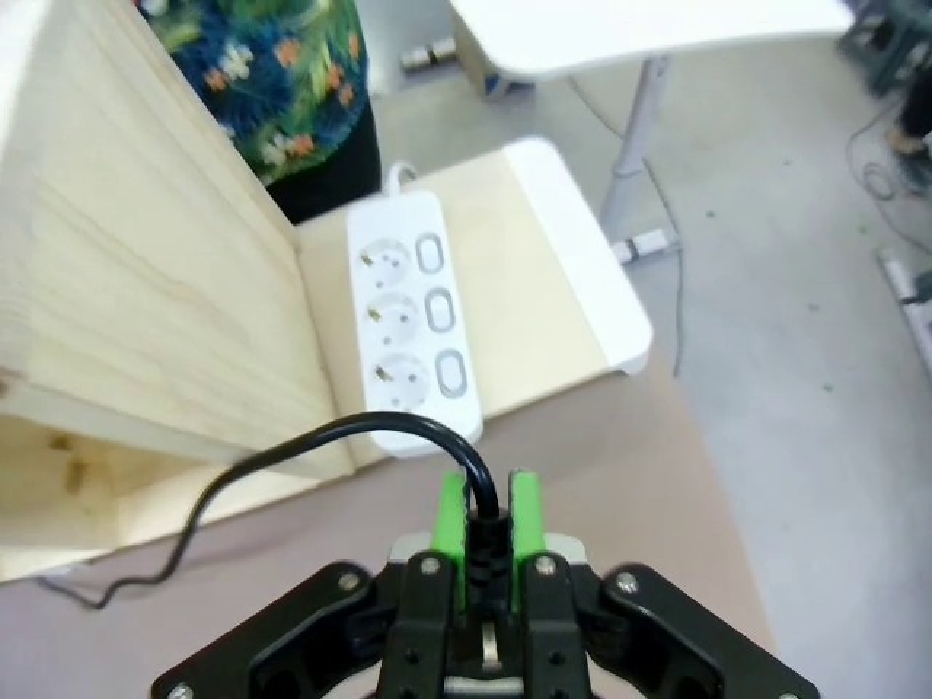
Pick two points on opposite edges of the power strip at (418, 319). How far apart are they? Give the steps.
Real size ≈ 7.2 cm
Edges: (355, 330), (462, 313)
Size in pixels = sqrt((462 - 355)^2 + (330 - 313)^2) = 108 px
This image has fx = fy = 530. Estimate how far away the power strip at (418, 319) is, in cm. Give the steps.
Distance = focal length * real size / size in pixels = 530 * 7.2 / 108 = 35.3 cm
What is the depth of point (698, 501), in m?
0.374
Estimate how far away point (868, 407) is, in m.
1.224
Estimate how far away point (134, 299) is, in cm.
14.7
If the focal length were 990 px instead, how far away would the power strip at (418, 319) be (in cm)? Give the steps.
Distance = focal length * real size / size in pixels = 990 * 7.2 / 108 = 66.0 cm
